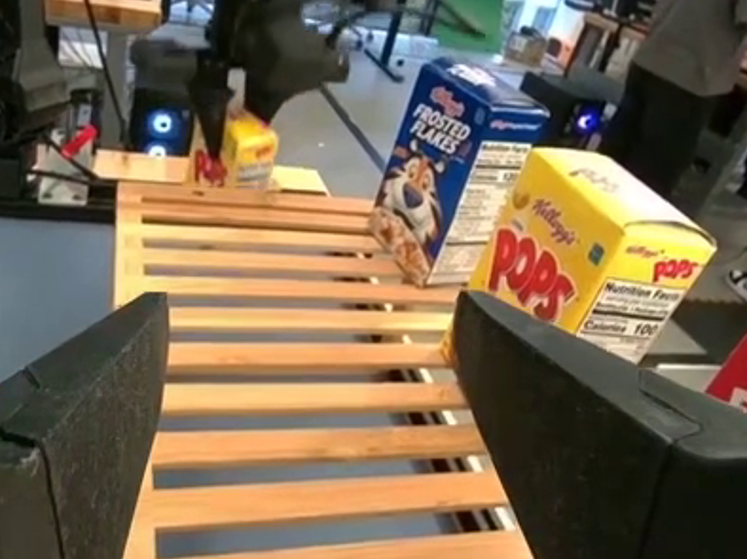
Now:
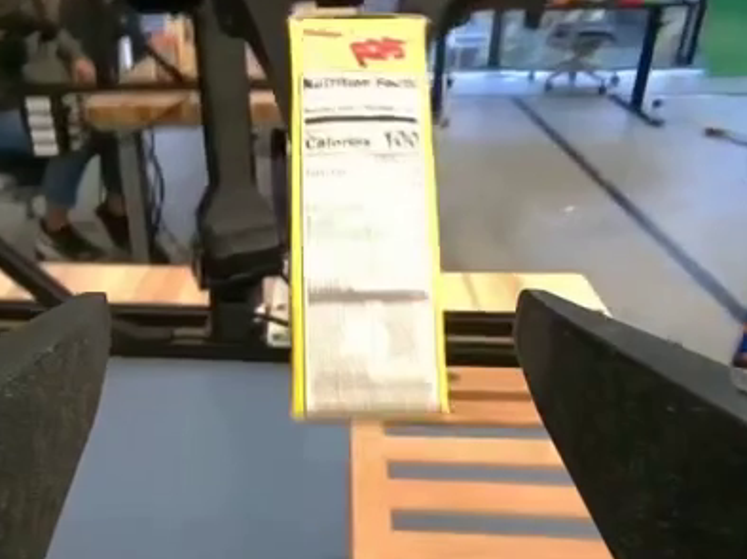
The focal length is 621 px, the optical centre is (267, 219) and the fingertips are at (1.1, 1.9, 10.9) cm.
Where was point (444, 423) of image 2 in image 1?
[190, 219]
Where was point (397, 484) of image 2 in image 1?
[150, 250]
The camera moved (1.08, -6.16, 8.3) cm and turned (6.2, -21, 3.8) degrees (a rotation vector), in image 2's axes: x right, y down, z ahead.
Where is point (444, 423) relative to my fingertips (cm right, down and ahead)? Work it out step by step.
In image 1: (190, 219)
Lens distortion: small
With the camera's turn undone = (190, 219) rotated by (-6.2, 21, -3.8) degrees = (424, 285)
Disparity in y = 285 − 423 = -138 px
Pixels from centre = 285 − 219 = 66 px
Depth = (focal length × move down − pixels from centre × move ahead) ÷ disparity = (621 × (-6.16) − 66 × 8.3) ÷ (-138) = (-3825.36 − 547.8) ÷ (-138) = -4373.16 ÷ (-138) = 31.7 cm
Right of the camera = (x − centre x) × depth ÷ focal length = (444 − 267) × 31.7 ÷ 621 = 9.0 cm
Down from the camera = (y − centre y) × depth ÷ focal length = (423 − 219) × 31.7 ÷ 621 = 10.4 cm
Offset = (right, down, depth) − fingertips = (9.0, 10.4, 31.7) − (1.1, 1.9, 10.9) = (7.9, 8.5, 20.8) cm
Is that point where the fingertips would close? no
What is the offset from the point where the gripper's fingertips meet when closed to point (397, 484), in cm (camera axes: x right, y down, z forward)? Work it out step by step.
In image 1: (150, 250)
Lens distortion: small
With the camera's turn undone = (150, 250) rotated by (-6.2, 21, -3.8) degrees = (385, 319)
Disparity in y = 319 − 484 = -165 px
Pixels from centre = 319 − 219 = 100 px
Depth = (focal length × move down − pixels from centre × move ahead) ÷ disparity = (621 × (-6.16) − 100 × 8.3) ÷ (-165) = (-3825.36 − 830) ÷ (-165) = -4655.36 ÷ (-165) = 28.2 cm
Right of the camera = (x − centre x) × depth ÷ focal length = (397 − 267) × 28.2 ÷ 621 = 5.9 cm
Down from the camera = (y − centre y) × depth ÷ focal length = (484 − 219) × 28.2 ÷ 621 = 12.0 cm
Offset = (right, down, depth) − fingertips = (5.9, 12.0, 28.2) − (1.1, 1.9, 10.9) = (4.8, 10.1, 17.3) cm
Is that point where the fingertips would close? no
